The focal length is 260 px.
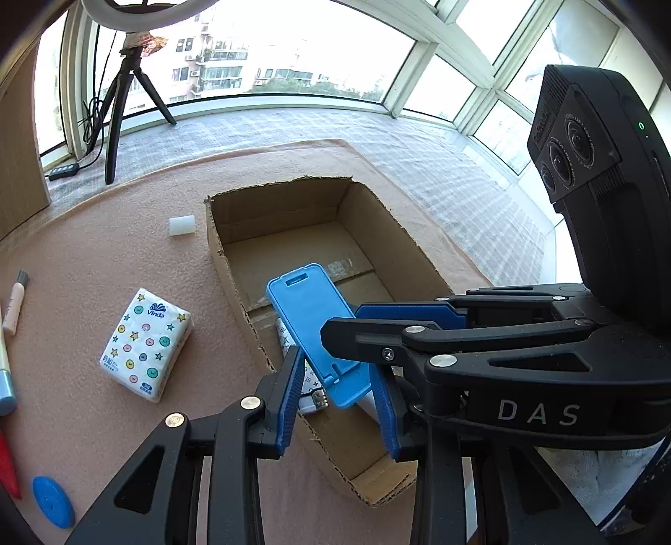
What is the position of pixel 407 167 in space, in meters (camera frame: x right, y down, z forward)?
(0.158, -0.264, 0.520)

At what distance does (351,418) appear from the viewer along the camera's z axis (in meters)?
0.193

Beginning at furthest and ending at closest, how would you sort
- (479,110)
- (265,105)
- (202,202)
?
1. (479,110)
2. (265,105)
3. (202,202)

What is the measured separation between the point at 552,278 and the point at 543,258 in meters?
0.078

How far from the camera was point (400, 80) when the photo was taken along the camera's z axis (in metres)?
0.648

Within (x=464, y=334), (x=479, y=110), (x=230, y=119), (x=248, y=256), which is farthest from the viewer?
(x=479, y=110)

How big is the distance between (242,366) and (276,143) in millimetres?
378

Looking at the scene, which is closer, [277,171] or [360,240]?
[360,240]

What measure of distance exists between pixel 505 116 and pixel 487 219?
1078 mm

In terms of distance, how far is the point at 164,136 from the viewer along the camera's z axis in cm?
31.7

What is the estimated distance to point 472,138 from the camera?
1.190 m

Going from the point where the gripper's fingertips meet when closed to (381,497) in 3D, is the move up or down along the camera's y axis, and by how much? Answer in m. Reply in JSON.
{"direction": "down", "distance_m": 0.093}

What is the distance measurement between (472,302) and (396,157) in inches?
20.57

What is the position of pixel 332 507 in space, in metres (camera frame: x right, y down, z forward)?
(-0.004, 0.176, 0.148)

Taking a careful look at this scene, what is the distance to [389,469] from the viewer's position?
0.508 feet

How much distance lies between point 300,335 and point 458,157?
93.1cm

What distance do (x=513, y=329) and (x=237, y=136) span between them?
18.59 inches

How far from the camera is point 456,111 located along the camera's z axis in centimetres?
108.3

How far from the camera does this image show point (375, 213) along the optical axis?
0.271m

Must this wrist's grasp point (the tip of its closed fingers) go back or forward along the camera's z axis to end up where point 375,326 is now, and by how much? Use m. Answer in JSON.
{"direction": "back", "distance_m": 0.031}

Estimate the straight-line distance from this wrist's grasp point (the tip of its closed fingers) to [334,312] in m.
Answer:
0.022

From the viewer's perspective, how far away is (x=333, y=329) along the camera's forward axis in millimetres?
113

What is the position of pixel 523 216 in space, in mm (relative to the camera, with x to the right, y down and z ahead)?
(678, -250, 737)

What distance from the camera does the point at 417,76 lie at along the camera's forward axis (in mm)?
623

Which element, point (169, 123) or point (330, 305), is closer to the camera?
point (330, 305)

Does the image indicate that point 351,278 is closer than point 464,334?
No

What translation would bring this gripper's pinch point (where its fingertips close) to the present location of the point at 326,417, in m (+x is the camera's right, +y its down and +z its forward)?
(-0.008, 0.070, 0.056)
